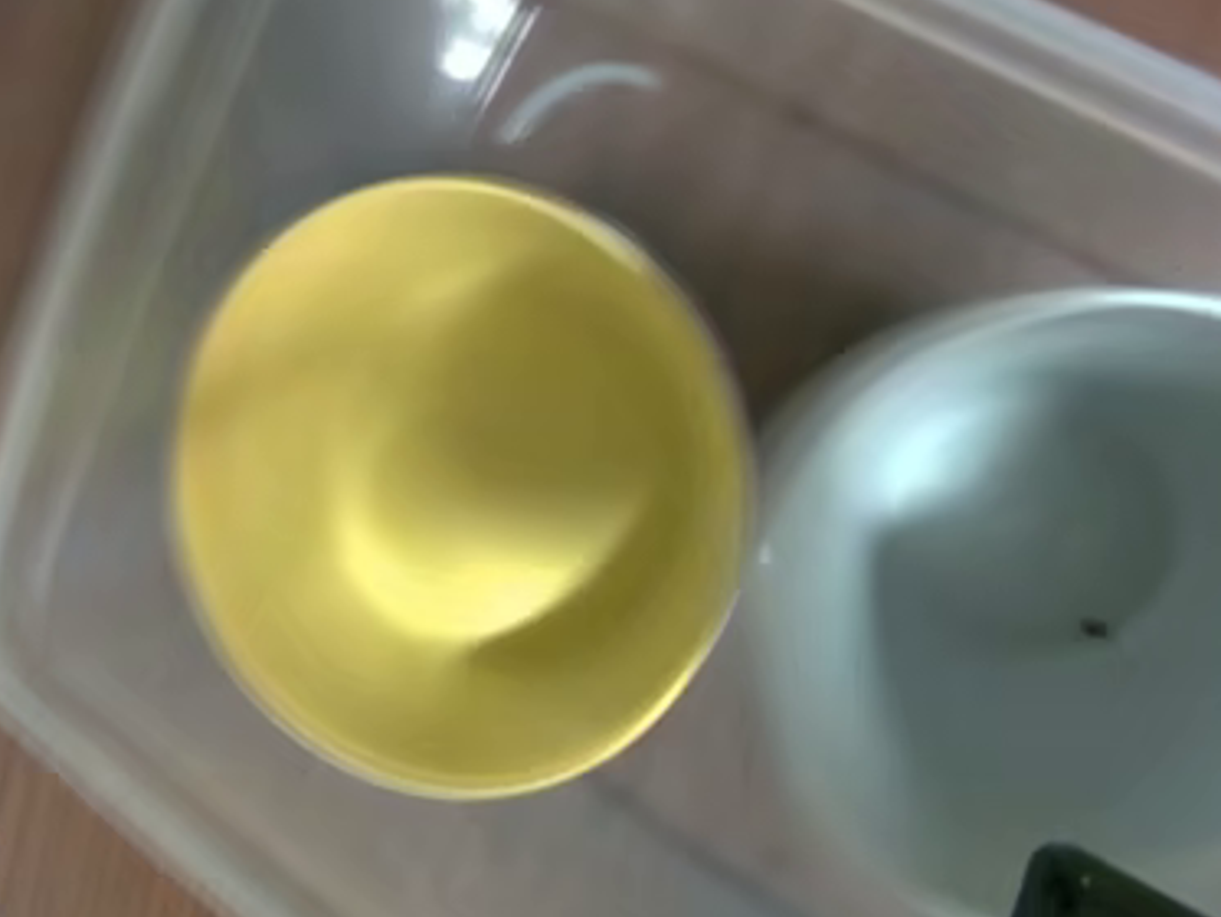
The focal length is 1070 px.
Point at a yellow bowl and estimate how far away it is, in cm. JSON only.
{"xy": [466, 460], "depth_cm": 26.0}
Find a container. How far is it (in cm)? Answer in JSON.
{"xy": [882, 145], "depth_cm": 22.4}
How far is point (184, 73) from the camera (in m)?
0.287
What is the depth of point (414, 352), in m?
0.251
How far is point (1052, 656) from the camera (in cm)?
22.7
